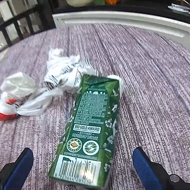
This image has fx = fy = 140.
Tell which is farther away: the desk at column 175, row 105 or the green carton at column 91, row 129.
The desk.
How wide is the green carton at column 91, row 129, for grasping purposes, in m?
Somewhere near 0.043m.
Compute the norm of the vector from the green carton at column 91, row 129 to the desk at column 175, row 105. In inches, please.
The distance is about 5.2in.
